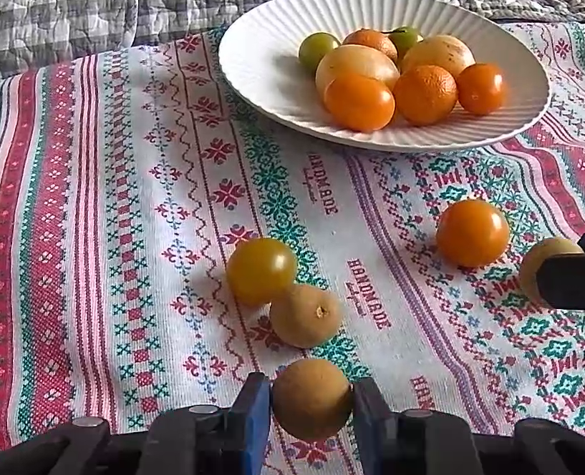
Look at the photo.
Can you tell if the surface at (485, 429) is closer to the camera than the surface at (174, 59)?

Yes.

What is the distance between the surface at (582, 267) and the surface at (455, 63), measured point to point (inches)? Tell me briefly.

About 7.9 in.

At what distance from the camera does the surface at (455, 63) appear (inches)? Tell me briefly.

It's 12.1 in away.

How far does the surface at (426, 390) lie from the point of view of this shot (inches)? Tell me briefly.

Somewhere near 8.1 in.

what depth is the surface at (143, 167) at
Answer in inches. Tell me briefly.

The depth is 11.3 in.

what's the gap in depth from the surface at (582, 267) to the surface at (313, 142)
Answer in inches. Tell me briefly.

The surface at (313, 142) is 5.7 in farther back.

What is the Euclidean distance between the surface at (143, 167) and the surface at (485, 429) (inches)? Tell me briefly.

Just about 8.5 in.

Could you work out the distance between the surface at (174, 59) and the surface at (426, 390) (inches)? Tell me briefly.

Looks like 11.6 in.

